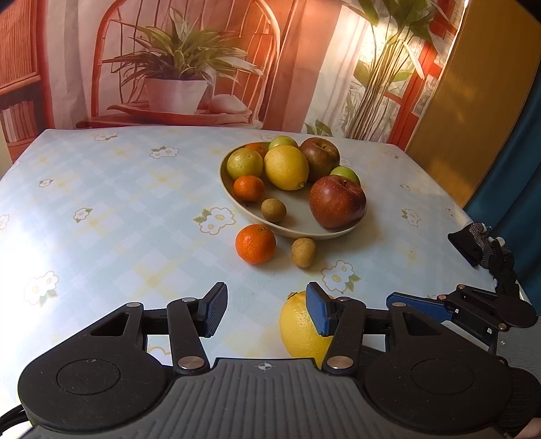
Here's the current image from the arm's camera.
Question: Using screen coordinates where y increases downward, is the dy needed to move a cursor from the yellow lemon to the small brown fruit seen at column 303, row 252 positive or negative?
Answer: negative

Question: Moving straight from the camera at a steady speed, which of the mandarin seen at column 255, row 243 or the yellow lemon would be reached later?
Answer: the mandarin

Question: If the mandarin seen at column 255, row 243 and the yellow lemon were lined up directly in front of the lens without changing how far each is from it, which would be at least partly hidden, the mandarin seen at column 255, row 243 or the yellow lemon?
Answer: the mandarin

